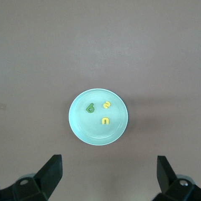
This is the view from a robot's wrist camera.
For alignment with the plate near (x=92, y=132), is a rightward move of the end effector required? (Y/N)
N.
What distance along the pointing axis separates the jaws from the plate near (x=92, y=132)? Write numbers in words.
Forty centimetres.
